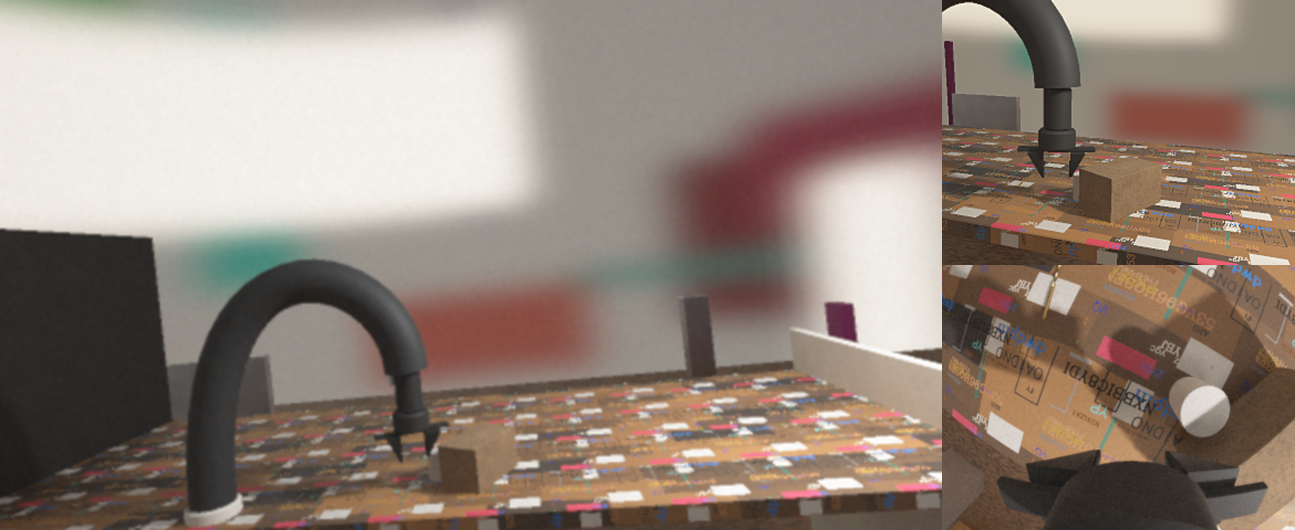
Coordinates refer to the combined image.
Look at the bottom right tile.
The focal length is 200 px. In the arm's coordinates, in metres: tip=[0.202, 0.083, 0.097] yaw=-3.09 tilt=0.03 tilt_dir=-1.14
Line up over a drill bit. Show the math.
Drill bit: at (1052, 288)
Where the gripper would land: (1134, 426)
Offset right in the image ≈ -0.075 m
Offset up in the image ≈ 0.124 m
Image right, in the arm's axes = (cos(yaw), sin(yaw)) = (cos(-3.09), sin(-3.09)) = (-0.999, -0.052)
Image up, in the arm's axes = (-sin(yaw), cos(yaw)) = (0.052, -0.999)
Move = offset right × image right + offset up × image up = -0.075 × (-0.999, -0.052) + 0.124 × (0.052, -0.999) = (0.081, -0.120) m
Goal = tip + move = (0.202, 0.083) + (0.081, -0.120) = (0.283, -0.037) m
Distance to move = √(0.081² + (-0.120)²) = 0.145 m
Lined up before the move (within 0.02 m)? 0.145 ≥ 0.02, so no
